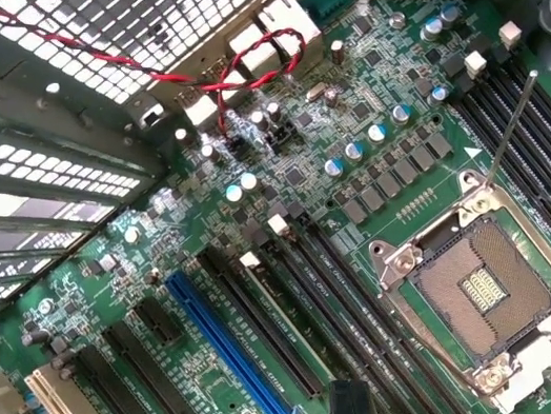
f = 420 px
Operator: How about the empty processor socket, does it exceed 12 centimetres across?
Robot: No
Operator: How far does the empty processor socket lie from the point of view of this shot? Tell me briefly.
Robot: Looks like 20.3 centimetres.
